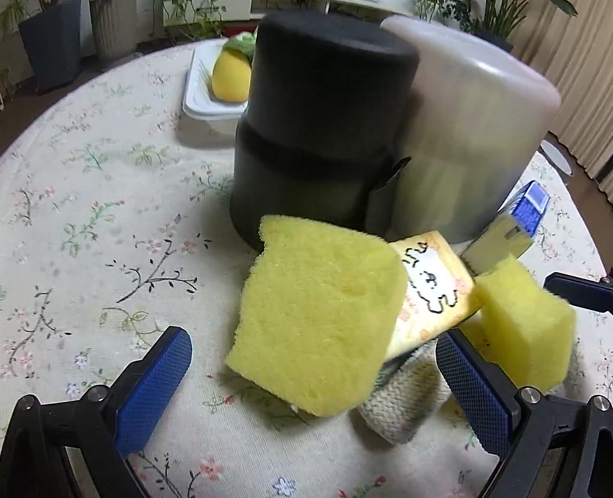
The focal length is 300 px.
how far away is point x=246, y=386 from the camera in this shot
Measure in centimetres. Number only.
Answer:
11.8
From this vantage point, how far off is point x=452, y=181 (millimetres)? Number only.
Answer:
140
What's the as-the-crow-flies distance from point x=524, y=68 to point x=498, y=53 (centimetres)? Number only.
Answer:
1.9
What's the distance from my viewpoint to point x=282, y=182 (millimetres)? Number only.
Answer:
121
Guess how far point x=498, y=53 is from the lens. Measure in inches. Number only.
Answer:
4.8
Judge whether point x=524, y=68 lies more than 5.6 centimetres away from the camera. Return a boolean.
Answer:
True
